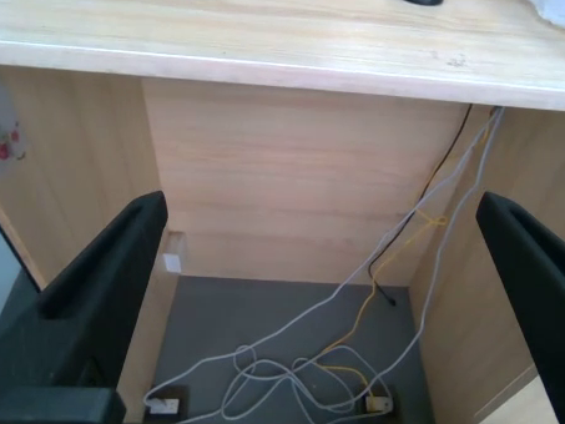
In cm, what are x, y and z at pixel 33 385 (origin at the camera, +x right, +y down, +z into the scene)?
(-4.2, 2.9, 6.8)

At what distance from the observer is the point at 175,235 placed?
1.13 m

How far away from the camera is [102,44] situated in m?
0.33

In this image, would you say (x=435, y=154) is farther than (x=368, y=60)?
Yes

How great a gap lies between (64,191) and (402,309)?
3.241 ft

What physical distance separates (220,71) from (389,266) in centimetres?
101.1

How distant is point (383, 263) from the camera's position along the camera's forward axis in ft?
4.00

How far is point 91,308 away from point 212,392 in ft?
3.57

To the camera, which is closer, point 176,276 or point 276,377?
point 276,377

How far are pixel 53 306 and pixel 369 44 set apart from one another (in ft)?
1.11

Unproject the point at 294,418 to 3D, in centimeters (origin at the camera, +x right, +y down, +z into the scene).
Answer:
(2.9, 52.9, 103.8)

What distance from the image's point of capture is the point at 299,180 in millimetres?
1007

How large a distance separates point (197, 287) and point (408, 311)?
2.108ft

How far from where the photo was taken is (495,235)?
0.13 meters

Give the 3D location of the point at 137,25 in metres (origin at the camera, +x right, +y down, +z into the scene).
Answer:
(-0.123, -0.158, 0.354)

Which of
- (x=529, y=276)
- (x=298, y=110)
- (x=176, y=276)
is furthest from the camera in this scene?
(x=176, y=276)

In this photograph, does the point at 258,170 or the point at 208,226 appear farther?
the point at 208,226

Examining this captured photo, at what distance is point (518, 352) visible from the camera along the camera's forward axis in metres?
0.74

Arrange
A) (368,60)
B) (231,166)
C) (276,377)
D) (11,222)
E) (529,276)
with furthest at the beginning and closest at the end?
(276,377)
(231,166)
(11,222)
(368,60)
(529,276)

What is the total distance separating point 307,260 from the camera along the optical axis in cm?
122.1

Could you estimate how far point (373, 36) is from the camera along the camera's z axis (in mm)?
365

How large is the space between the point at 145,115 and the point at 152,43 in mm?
576

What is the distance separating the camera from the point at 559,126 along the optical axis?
665 millimetres
